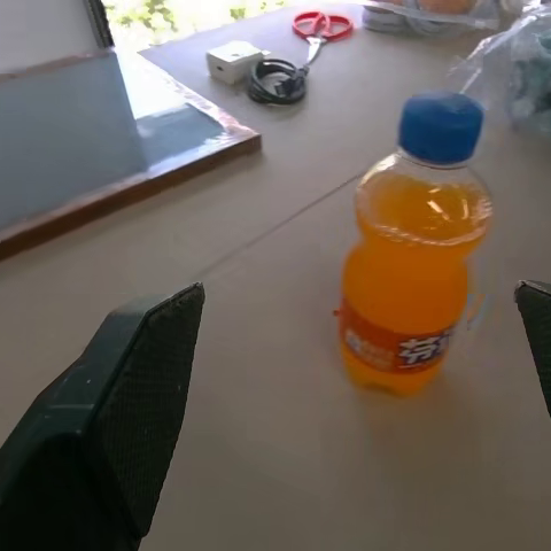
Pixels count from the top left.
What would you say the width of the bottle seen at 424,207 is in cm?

about 4.5 cm

